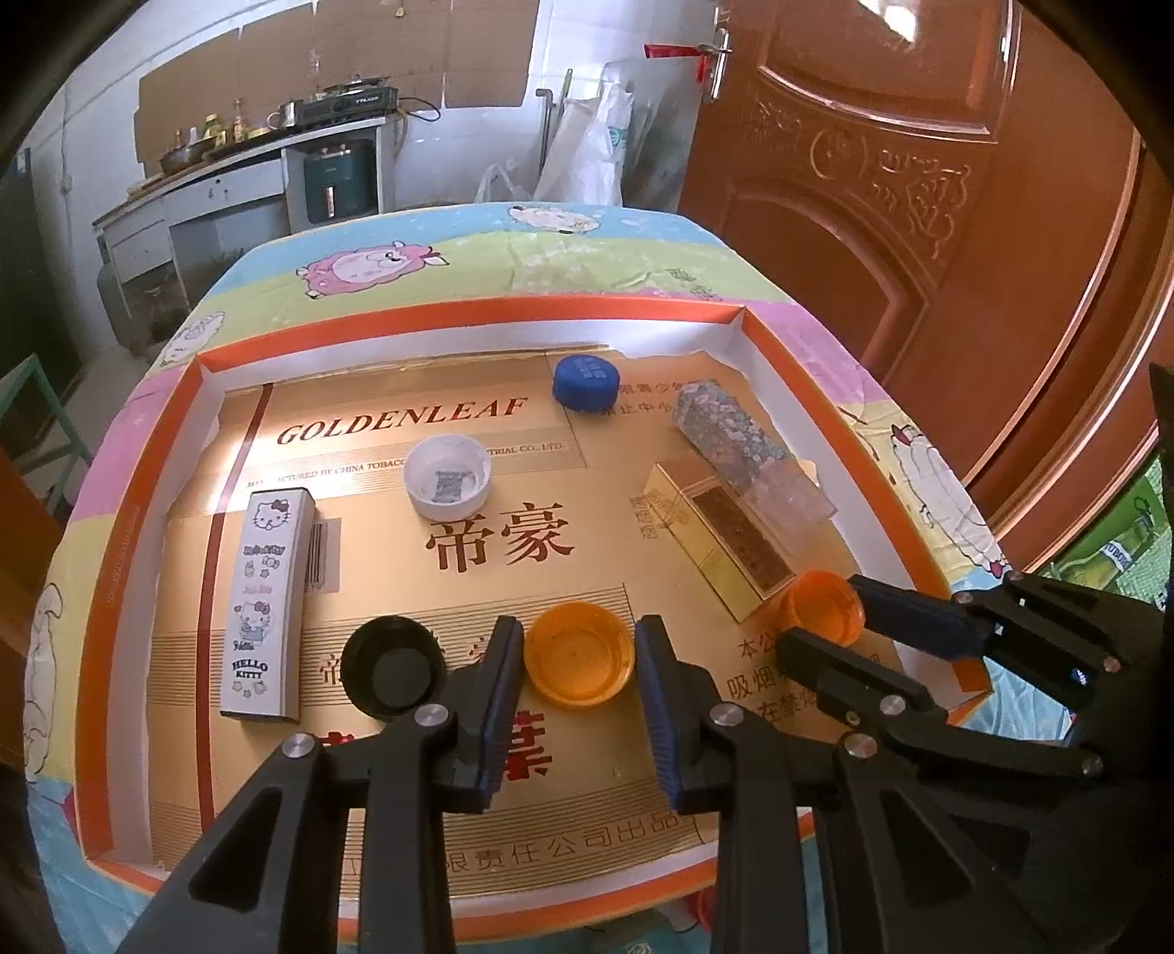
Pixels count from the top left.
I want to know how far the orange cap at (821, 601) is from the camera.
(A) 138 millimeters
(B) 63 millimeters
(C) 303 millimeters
(A)

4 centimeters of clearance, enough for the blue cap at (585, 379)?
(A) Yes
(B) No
(A)

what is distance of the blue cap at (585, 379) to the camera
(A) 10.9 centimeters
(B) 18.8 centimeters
(B)

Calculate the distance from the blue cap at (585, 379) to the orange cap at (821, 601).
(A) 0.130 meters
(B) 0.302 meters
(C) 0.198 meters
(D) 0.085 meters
(A)

